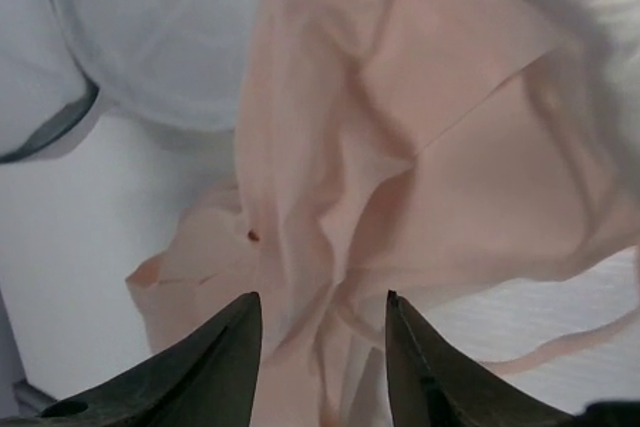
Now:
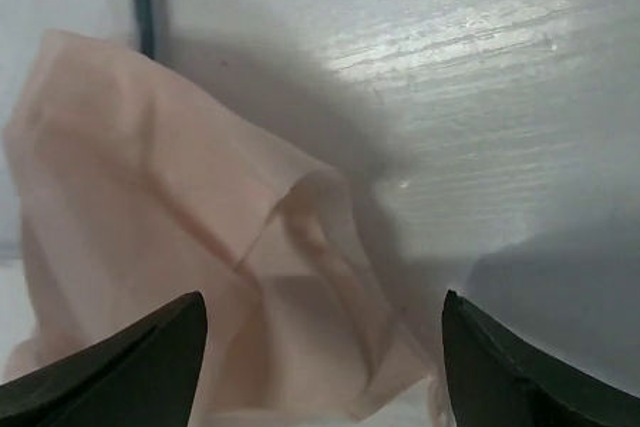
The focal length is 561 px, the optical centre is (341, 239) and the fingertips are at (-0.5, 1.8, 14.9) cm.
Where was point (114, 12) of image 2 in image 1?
out of view
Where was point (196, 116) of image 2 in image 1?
out of view
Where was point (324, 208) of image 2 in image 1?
[563, 77]
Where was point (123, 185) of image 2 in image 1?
[352, 52]
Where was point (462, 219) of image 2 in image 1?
out of view
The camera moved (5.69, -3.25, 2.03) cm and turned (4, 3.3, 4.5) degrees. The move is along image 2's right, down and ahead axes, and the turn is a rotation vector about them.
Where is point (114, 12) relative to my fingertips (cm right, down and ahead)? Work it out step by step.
Same point in image 1: out of view, so can't triangulate
Estimated depth ≈ 18.6 cm
Right of the camera = (x - centre x) · depth / focal length = (114 - 341) · 18.6 / 561 = -7.5 cm
Down from the camera = (y - centre y) · depth / focal length = (12 - 239) · 18.6 / 561 = -7.5 cm
Offset = (right, down, depth) - fingertips = (-7.5, -7.5, 18.6) - (-0.5, 1.8, 14.9) = (-7.0, -9.3, 3.7) cm
If I closed now, would that point be between the fingertips? no
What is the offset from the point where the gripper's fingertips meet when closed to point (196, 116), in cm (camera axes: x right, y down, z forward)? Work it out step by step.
Same point in image 1: out of view, so can't triangulate
Estimated depth ≈ 15.1 cm
Right of the camera = (x - centre x) · depth / focal length = (196 - 341) · 15.1 / 561 = -3.9 cm
Down from the camera = (y - centre y) · depth / focal length = (116 - 239) · 15.1 / 561 = -3.3 cm
Offset = (right, down, depth) - fingertips = (-3.9, -3.3, 15.1) - (-0.5, 1.8, 14.9) = (-3.4, -5.1, 0.2) cm
If I closed now, would that point be between the fingertips? no
